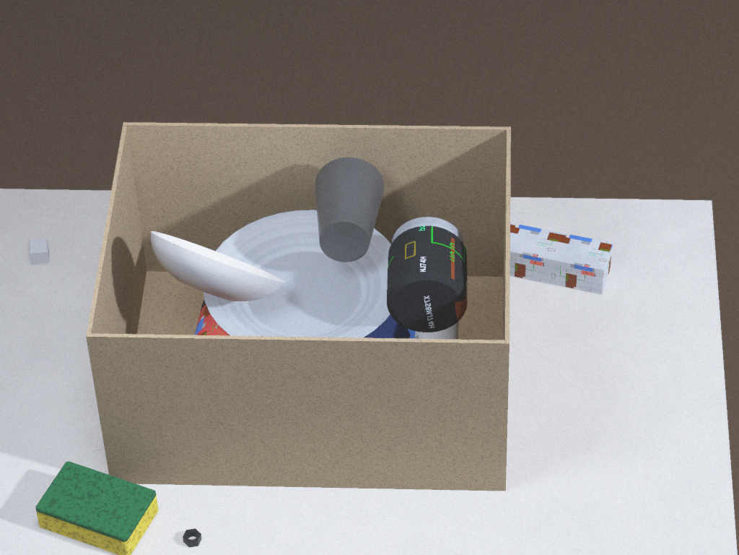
From where this photo was taken, how far away is the cup at (347, 207)? No need to be exact. Use a full sentence. The distance from the camera to the cup at (347, 207) comes out to 2.4 meters.
Estimate the camera's range to the sponge at (97, 509). No need to be exact. Use a full sentence. Judging by eye, the sponge at (97, 509) is 2.3 meters from the camera.
Does the cube at (39, 251) fall at a range of less than 5 meters from the camera? Return a boolean. True
Can you see whether the surface at (47, 81) or the surface at (222, 441) is farther from the camera? Use a full sentence. Out of the surface at (47, 81) and the surface at (222, 441), the one further from the camera is the surface at (47, 81).
